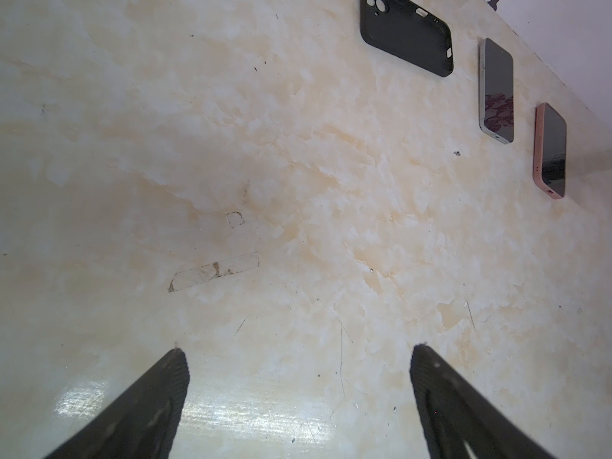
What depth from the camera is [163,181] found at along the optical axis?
0.616 feet

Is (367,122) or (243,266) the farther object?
(367,122)

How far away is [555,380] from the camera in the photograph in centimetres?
37.6

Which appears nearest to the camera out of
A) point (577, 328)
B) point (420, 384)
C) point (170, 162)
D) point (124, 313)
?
point (420, 384)

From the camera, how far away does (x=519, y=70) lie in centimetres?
44.6

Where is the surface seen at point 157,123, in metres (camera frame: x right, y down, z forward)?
(-0.114, -0.077, 0.190)

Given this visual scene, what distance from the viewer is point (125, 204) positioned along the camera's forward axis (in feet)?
0.577

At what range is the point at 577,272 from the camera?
440 mm

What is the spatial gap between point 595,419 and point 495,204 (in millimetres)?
344

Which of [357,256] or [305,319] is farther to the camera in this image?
[357,256]

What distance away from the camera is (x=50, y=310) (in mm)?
154

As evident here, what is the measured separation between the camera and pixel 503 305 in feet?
1.140

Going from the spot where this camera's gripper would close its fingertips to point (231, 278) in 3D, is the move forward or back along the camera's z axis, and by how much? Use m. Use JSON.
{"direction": "forward", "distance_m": 0.106}

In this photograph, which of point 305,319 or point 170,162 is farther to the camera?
point 305,319

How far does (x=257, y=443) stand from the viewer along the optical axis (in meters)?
0.199

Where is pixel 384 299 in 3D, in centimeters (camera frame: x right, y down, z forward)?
(8.0, 6.6, 26.5)

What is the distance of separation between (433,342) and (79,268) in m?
0.323

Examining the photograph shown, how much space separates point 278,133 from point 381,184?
123 millimetres

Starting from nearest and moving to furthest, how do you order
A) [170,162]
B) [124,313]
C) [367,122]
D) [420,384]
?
1. [420,384]
2. [124,313]
3. [170,162]
4. [367,122]

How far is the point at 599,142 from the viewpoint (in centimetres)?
55.3

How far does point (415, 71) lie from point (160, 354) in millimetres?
391

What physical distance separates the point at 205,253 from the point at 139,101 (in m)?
0.119

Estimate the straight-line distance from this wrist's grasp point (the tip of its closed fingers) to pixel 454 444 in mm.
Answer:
52

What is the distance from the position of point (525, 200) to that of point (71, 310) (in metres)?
0.546

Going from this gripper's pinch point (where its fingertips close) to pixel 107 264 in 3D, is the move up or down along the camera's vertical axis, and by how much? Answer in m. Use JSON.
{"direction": "up", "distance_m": 0.026}

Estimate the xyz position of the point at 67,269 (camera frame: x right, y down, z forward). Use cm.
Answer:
(-15.2, 2.4, 15.9)

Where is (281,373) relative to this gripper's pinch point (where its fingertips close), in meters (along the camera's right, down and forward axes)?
(-0.016, 0.062, 0.116)
